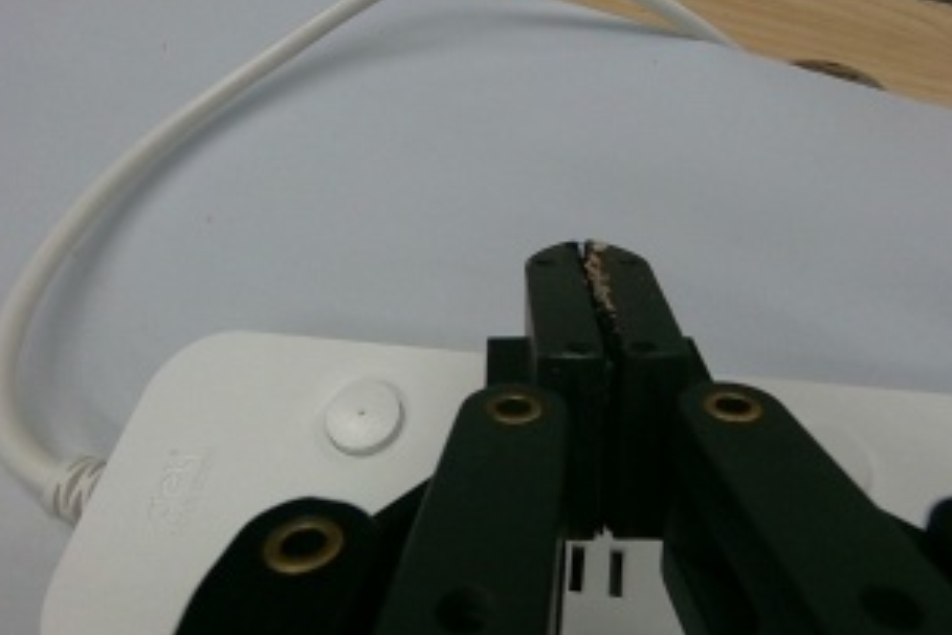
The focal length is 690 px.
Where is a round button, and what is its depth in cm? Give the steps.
Position in the image: (366, 410)
Opposite edges: (325, 418), (400, 418)
Size in pixels = 400 − 325 = 75 px
Actual size ≈ 1.5 cm
Depth = focal length × actual size / size in pixels = 690 × 1.5 / 75 = 13.8 cm
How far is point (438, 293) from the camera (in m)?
0.19
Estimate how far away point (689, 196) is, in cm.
20.4
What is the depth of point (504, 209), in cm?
20.4
